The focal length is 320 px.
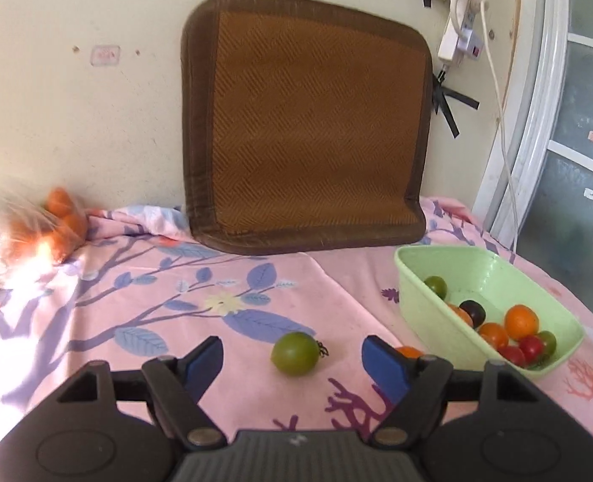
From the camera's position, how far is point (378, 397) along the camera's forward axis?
179 millimetres

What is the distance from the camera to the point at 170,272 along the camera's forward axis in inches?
10.82

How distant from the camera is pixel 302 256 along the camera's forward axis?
33.5cm

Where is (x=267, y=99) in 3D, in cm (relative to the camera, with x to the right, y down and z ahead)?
(-3.5, -17.0, 35.2)

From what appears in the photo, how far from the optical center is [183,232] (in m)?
0.341

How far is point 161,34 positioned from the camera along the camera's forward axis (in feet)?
0.893

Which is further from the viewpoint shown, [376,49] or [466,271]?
[376,49]

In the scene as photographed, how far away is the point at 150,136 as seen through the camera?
0.325 m

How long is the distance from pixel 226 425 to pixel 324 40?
40.5 centimetres

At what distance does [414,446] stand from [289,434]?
0.028 m

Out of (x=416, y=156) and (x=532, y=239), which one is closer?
(x=416, y=156)

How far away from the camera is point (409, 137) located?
0.452 meters

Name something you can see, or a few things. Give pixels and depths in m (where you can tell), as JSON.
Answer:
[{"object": "orange fruit", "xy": [409, 351]}, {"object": "pink floral cloth", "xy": [163, 299], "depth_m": 0.234}, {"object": "brown woven mat", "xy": [307, 121], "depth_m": 0.383}, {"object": "green tomato", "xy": [295, 353], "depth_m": 0.178}, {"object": "light green tub", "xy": [430, 312], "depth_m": 0.215}]

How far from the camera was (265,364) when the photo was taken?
0.633 feet

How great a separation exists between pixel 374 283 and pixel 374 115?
0.810 feet

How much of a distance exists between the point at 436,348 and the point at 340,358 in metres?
0.079

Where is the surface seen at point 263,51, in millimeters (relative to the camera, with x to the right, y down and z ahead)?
(-39, -222, 318)

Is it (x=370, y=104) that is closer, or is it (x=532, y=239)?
(x=370, y=104)
